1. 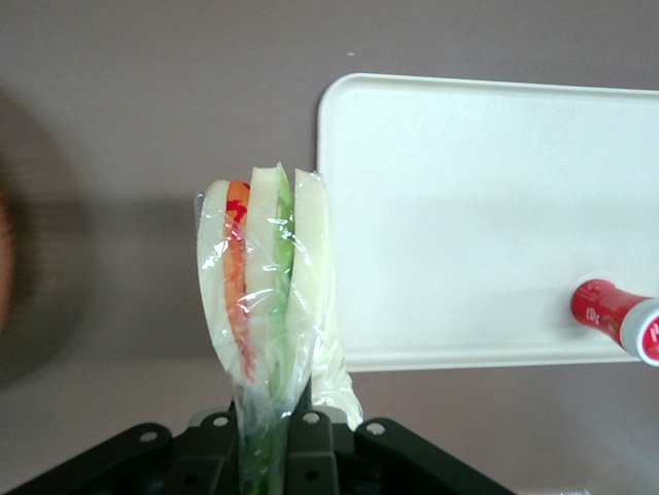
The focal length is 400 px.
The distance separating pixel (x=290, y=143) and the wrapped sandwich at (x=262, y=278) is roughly nine inches.
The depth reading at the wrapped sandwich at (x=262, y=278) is six inches.
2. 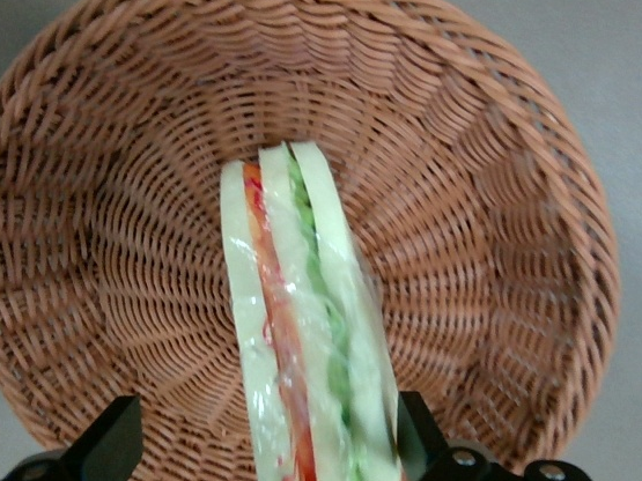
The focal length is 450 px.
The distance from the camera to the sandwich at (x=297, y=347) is six inches.
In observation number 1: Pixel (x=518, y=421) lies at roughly seventeen inches from the camera.
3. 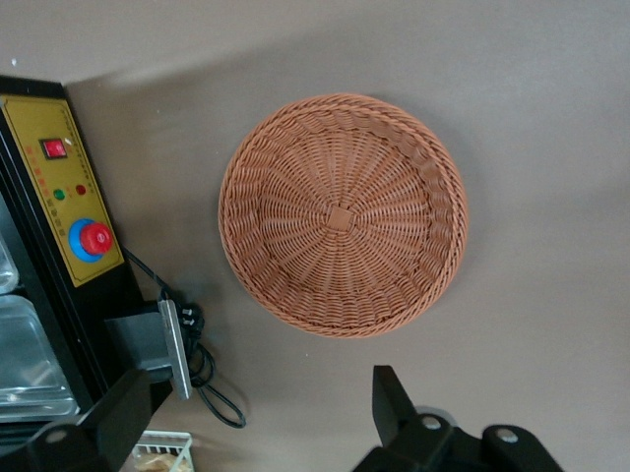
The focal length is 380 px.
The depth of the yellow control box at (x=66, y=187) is nineteen inches.
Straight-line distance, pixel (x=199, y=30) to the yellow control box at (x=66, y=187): ten inches.
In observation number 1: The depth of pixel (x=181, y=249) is fourteen inches.
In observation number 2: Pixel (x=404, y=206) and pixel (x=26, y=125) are seven inches apart.
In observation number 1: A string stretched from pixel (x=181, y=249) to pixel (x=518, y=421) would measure fifteen inches.
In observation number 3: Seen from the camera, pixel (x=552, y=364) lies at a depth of twenty inches.
